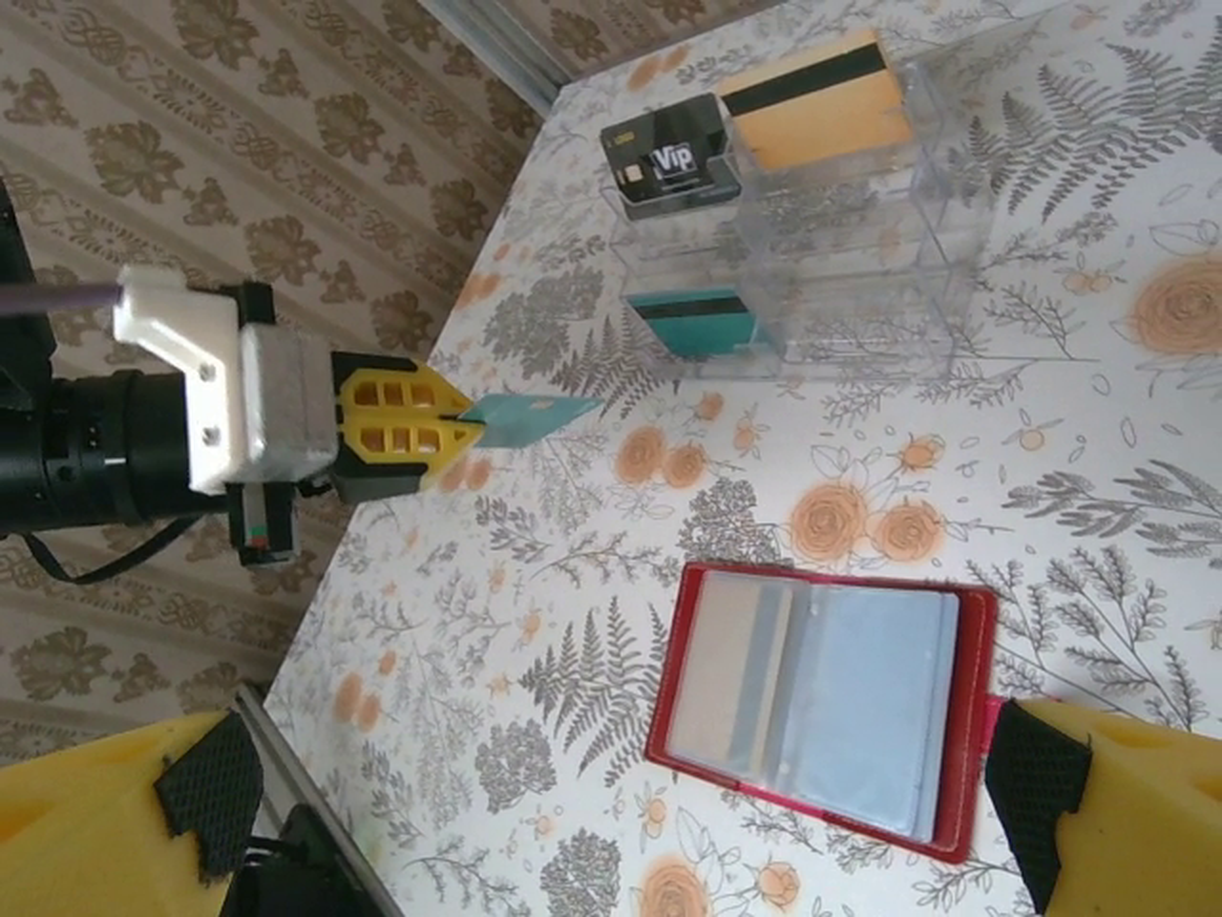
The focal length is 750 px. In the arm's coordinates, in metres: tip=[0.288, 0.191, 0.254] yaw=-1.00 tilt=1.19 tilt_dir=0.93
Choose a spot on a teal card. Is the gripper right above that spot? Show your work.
Teal card: pixel (697, 318)
Spot straight below the gripper: (1110, 877)
Error right in the image ≈ -0.106 m
Error up in the image ≈ 0.295 m
Image right, in the arm's axes = (cos(yaw), sin(yaw)) = (cos(-1.00), sin(-1.00)) = (0.540, -0.841)
Image up, in the arm's axes = (-sin(yaw), cos(yaw)) = (0.841, 0.540)
Move = error right × image right + error up × image up = -0.106 × (0.540, -0.841) + 0.295 × (0.841, 0.540) = (0.191, 0.248) m
Target = tip + move = (0.288, 0.191) + (0.191, 0.248) = (0.479, 0.439) m
Length of the move = √(0.191² + 0.248²) = 0.313 m
Lined up (within 0.02 m)? 0.313 ≥ 0.02, so no
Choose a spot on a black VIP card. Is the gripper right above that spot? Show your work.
Black VIP card: pixel (669, 157)
Spot straight below the gripper: (1110, 877)
Error right in the image ≈ -0.075 m
Error up in the image ≈ 0.355 m
Image right, in the arm's axes = (cos(yaw), sin(yaw)) = (cos(-1.00), sin(-1.00)) = (0.540, -0.841)
Image up, in the arm's axes = (-sin(yaw), cos(yaw)) = (0.841, 0.540)
Move = error right × image right + error up × image up = -0.075 × (0.540, -0.841) + 0.355 × (0.841, 0.540) = (0.258, 0.255) m
Target = tip + move = (0.288, 0.191) + (0.258, 0.255) = (0.546, 0.446) m
Length of the move = √(0.258² + 0.255²) = 0.363 m
Lined up (within 0.02 m)? 0.363 ≥ 0.02, so no
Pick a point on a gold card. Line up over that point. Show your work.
Gold card: pixel (812, 98)
Spot straight below the gripper: (1110, 877)
Error right in the image ≈ 0.011 m (as if seen from straight overhead; perspective puts the point's pixel left of the landing spot)
Error up in the image ≈ 0.306 m
Image right, in the arm's axes = (cos(yaw), sin(yaw)) = (cos(-1.00), sin(-1.00)) = (0.540, -0.841)
Image up, in the arm's axes = (-sin(yaw), cos(yaw)) = (0.841, 0.540)
Move = error right × image right + error up × image up = 0.011 × (0.540, -0.841) + 0.306 × (0.841, 0.540) = (0.263, 0.156) m
Target = tip + move = (0.288, 0.191) + (0.263, 0.156) = (0.551, 0.347) m
Length of the move = √(0.263² + 0.156²) = 0.306 m
Already lined up (within 0.02 m)? 0.306 ≥ 0.02, so no
